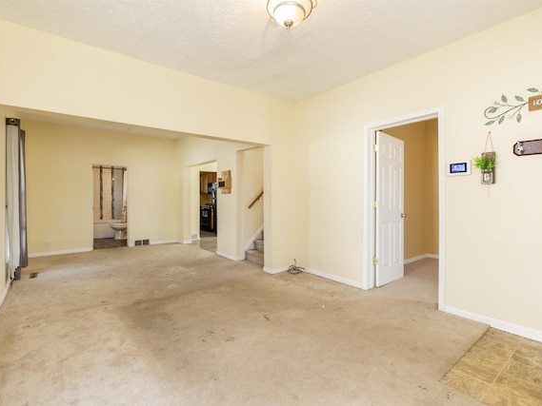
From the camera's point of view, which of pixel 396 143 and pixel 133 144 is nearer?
pixel 396 143

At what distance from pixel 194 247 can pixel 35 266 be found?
118 inches

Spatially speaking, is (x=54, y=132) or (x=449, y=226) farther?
(x=54, y=132)

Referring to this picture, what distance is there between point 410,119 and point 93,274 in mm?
4940

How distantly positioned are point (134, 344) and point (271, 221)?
2.58 meters

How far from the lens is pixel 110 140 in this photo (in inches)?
259

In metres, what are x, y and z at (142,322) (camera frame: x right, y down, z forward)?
(-1.24, 1.15, 2.70)

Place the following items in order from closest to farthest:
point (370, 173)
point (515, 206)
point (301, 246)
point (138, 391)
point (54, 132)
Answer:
1. point (138, 391)
2. point (515, 206)
3. point (370, 173)
4. point (301, 246)
5. point (54, 132)

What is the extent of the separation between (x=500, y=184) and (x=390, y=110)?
1411 millimetres

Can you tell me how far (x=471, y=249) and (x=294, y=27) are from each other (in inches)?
106

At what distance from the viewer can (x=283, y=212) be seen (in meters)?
4.56

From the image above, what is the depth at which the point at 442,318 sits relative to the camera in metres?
2.86

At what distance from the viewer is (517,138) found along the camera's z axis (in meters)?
2.54

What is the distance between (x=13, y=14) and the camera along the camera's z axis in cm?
235

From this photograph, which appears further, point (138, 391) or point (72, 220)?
point (72, 220)

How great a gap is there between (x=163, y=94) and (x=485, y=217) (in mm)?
3624

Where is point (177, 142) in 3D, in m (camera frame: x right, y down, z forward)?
(-2.51, -1.63, 7.53)

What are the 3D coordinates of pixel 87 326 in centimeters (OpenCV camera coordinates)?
(-172, 115, 261)

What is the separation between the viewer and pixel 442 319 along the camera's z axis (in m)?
2.84

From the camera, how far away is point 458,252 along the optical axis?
291 centimetres

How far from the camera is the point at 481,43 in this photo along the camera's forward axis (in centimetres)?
273

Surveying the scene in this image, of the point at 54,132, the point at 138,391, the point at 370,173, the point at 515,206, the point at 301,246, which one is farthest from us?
the point at 54,132

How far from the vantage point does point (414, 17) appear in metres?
2.45
